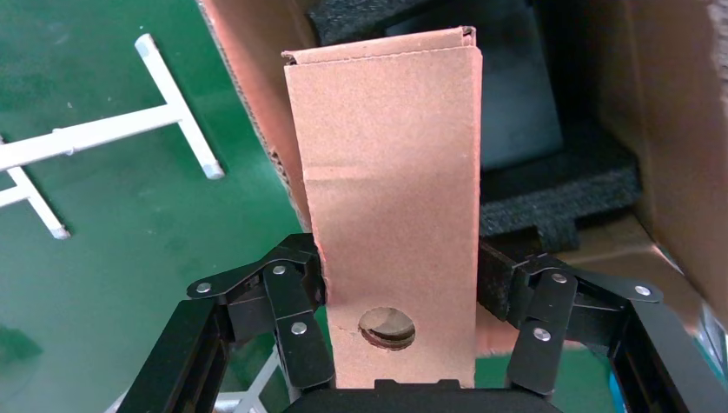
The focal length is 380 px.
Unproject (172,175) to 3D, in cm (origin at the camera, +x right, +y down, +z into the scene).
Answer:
(-73.1, -11.9, 144.0)

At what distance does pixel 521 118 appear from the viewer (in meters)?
0.460

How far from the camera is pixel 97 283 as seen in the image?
6.105ft

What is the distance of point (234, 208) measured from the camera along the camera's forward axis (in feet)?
4.707

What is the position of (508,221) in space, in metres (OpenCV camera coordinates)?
(0.153, 0.016, 0.399)

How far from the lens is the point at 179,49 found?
1206 millimetres

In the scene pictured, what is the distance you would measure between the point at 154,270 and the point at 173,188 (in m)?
0.486

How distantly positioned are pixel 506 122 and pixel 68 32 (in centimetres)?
150.9

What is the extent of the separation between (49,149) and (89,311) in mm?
1538

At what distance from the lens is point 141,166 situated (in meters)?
1.461

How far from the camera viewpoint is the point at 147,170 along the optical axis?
1.461 m

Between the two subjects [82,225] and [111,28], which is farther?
[82,225]

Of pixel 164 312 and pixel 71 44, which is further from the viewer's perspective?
pixel 164 312

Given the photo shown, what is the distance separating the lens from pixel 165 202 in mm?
1509

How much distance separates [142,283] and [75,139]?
1089 mm

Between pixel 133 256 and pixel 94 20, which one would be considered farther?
pixel 133 256

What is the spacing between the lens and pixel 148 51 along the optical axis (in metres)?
1.225
